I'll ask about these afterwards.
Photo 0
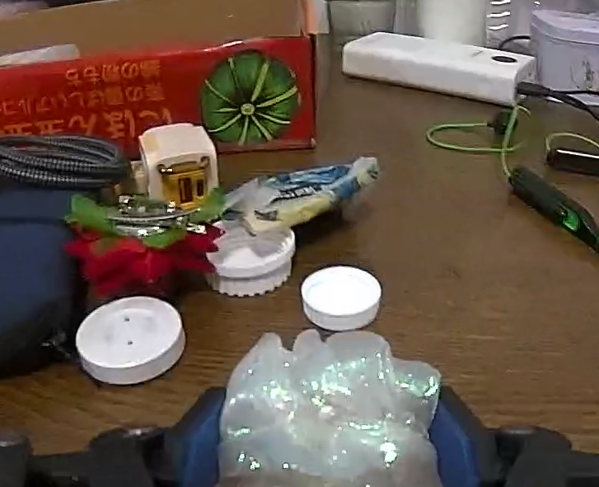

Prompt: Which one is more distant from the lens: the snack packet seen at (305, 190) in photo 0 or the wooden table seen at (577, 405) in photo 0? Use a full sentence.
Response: Out of the snack packet seen at (305, 190) in photo 0 and the wooden table seen at (577, 405) in photo 0, the one further from the camera is the snack packet.

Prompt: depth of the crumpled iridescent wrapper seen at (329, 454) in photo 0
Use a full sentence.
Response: From the lens, the crumpled iridescent wrapper seen at (329, 454) in photo 0 is about 11.4 centimetres away.

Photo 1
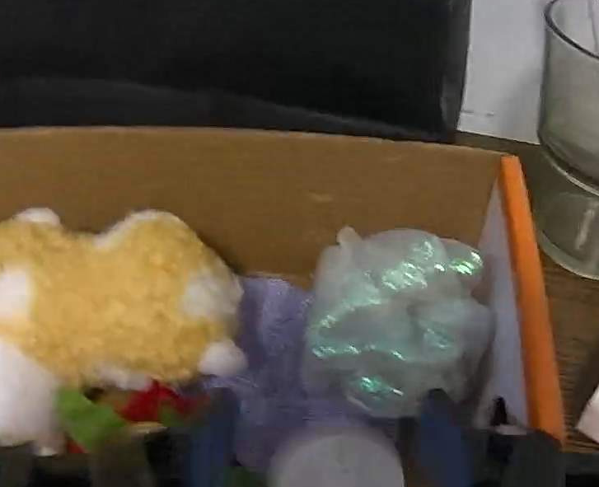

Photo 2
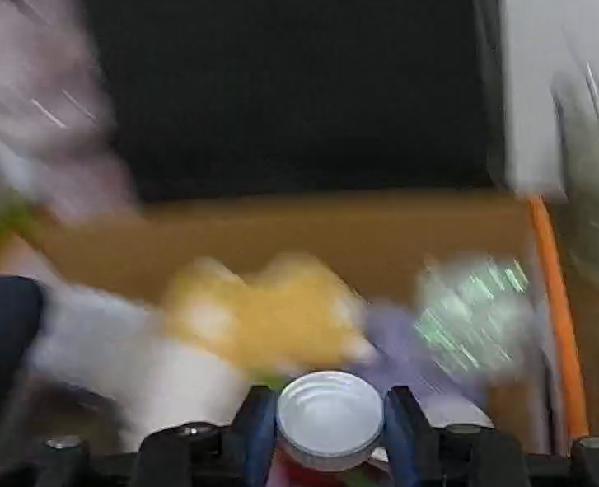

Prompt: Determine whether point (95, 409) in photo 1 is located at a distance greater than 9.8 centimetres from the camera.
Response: yep

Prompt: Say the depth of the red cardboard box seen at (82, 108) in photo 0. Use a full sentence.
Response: As far as I can tell, the red cardboard box seen at (82, 108) in photo 0 is 34.6 centimetres from the camera.

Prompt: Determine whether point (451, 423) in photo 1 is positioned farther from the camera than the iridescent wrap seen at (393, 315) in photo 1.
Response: nope

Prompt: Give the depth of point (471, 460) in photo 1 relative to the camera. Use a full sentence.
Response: The z-distance from the camera to point (471, 460) in photo 1 is 9.3 centimetres.

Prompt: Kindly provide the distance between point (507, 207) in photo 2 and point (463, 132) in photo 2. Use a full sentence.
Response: The direct distance between point (507, 207) in photo 2 and point (463, 132) in photo 2 works out to 4.5 centimetres.

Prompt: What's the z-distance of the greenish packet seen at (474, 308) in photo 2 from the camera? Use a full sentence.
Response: The depth at the greenish packet seen at (474, 308) in photo 2 is 26.1 centimetres.

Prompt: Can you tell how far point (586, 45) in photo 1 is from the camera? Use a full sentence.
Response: Looking through the camera, point (586, 45) in photo 1 is about 22.9 centimetres away.

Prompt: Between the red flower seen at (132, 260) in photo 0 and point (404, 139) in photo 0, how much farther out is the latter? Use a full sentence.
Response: Compared with the red flower seen at (132, 260) in photo 0, point (404, 139) in photo 0 is farther from the lens by 15.9 centimetres.

